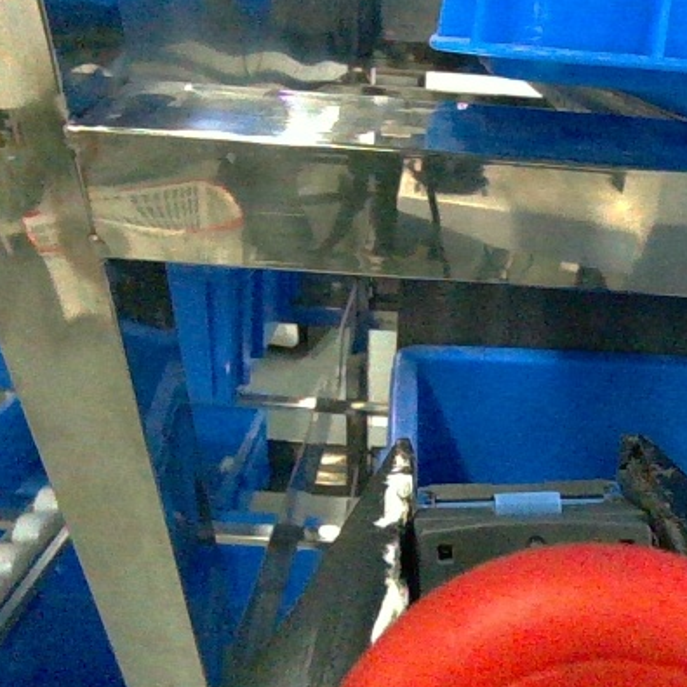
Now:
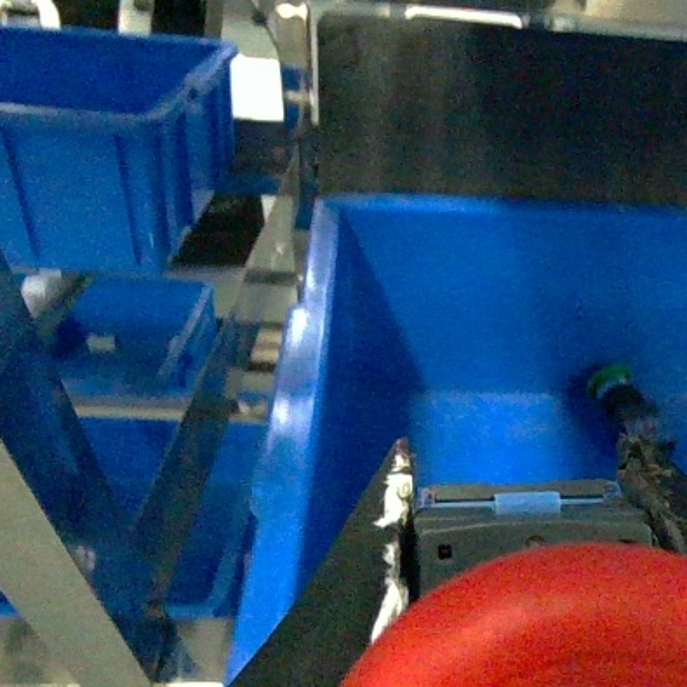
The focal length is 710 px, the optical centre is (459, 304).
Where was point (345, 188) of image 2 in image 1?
[421, 341]
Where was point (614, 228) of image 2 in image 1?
[660, 377]
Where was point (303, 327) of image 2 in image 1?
hidden
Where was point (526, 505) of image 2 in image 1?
on the gripper
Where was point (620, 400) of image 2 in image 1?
hidden
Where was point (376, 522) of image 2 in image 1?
on the gripper
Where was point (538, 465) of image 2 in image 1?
hidden
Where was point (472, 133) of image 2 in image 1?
[532, 294]
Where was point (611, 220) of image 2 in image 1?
[657, 370]
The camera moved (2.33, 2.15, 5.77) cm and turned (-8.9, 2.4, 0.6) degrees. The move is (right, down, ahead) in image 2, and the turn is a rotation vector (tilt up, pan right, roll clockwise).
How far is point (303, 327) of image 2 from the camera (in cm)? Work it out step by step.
Same point in image 1: hidden, so can't triangulate
Depth ~ 35.5 cm
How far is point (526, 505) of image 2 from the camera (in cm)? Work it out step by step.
Same point in image 1: it moves with the camera, so can't triangulate
Depth ~ 9.0 cm
